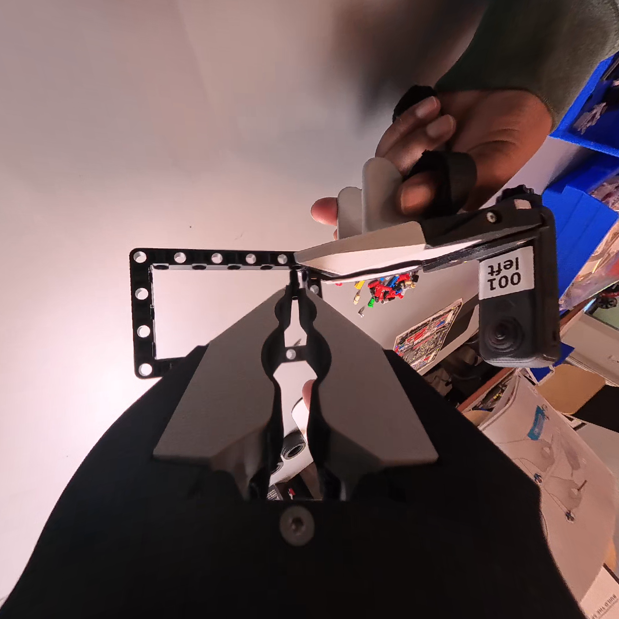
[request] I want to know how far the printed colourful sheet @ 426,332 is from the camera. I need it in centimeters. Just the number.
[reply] 55.8
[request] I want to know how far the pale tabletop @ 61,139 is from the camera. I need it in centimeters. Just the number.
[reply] 13.9
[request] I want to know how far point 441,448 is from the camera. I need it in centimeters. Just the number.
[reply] 6.6
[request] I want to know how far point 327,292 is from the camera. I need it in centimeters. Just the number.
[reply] 32.6
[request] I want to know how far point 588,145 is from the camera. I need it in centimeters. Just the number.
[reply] 29.1
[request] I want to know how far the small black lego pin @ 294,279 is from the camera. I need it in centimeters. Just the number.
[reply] 15.1
